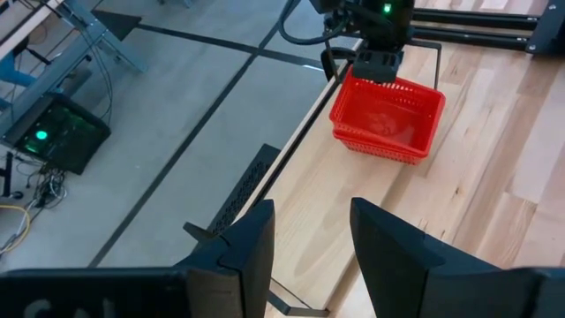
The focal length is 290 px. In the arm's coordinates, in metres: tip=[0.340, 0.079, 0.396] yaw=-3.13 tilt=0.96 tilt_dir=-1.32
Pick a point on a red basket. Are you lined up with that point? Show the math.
Red basket: at (385, 115)
Where the gripper would land if lowered vertically: (381, 311)
Gap right in the picture ≈ 0.066 m
Gap up in the picture ≈ 0.304 m
Picture right, in the arm's axes = (cos(yaw), sin(yaw)) = (cos(-3.13), sin(-3.13)) = (-1.000, -0.012)
Picture up, in the arm's axes = (-sin(yaw), cos(yaw)) = (0.012, -1.000)
Move = gap right × picture right + gap up × picture up = 0.066 × (-1.000, -0.012) + 0.304 × (0.012, -1.000) = (-0.062, -0.305) m
Goal = tip + move = (0.340, 0.079) + (-0.062, -0.305) = (0.278, -0.226) m
Distance to move = √((-0.062)² + (-0.305)²) = 0.311 m
Lined up (within 0.02 m)? 0.311 ≥ 0.02, so no
